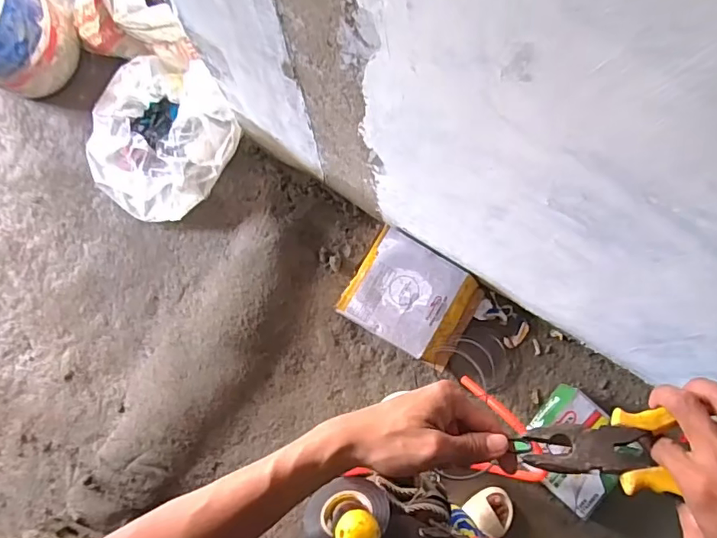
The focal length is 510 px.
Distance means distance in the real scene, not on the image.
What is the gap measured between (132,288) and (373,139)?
835 millimetres

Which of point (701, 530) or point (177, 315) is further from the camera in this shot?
point (177, 315)

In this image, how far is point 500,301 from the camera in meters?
1.34

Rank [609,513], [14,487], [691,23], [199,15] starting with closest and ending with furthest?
1. [691,23]
2. [199,15]
3. [609,513]
4. [14,487]

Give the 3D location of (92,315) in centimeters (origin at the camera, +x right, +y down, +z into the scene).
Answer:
(-66.9, 12.1, 136.9)

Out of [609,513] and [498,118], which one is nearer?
[498,118]

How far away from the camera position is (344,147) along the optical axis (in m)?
1.01

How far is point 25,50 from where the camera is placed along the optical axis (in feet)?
4.12

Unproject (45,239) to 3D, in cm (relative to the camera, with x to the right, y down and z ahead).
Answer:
(-78.8, -7.0, 139.3)

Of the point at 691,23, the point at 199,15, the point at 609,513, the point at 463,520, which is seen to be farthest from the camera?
the point at 609,513

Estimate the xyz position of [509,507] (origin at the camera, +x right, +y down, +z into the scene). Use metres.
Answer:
(0.382, 0.600, 1.217)

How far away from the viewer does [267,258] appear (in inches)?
51.52

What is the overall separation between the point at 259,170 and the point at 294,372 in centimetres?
53.3

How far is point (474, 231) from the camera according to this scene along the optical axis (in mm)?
991

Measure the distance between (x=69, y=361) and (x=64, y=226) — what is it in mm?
342

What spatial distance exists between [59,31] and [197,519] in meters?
1.35

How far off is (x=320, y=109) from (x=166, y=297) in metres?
0.71

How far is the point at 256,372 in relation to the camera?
130.5 centimetres

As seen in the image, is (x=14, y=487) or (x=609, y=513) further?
(x=14, y=487)

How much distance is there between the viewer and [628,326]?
1.00 meters

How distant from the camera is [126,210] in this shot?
1.37 m

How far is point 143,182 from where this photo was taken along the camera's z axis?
1.35 metres

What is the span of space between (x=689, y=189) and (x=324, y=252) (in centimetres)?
96.1
